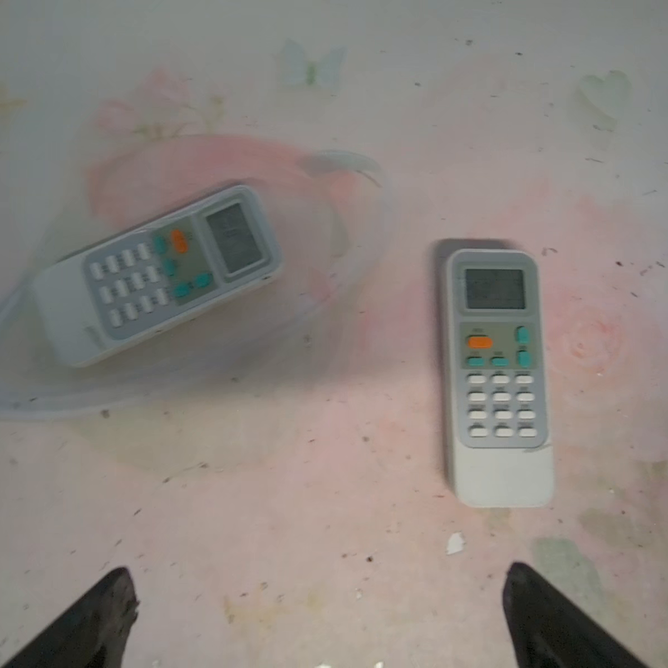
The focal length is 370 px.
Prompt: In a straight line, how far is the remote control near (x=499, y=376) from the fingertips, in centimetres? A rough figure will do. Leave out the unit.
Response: 17

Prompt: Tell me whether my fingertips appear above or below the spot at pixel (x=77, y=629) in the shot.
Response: above

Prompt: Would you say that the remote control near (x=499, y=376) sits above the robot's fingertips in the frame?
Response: yes

